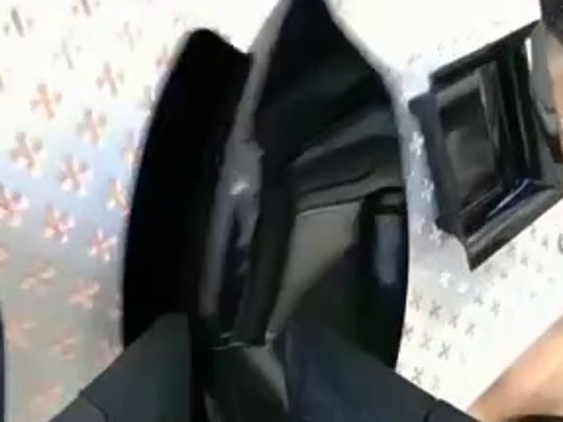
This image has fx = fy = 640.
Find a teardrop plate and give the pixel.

275,244

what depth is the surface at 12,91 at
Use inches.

4.9 inches.

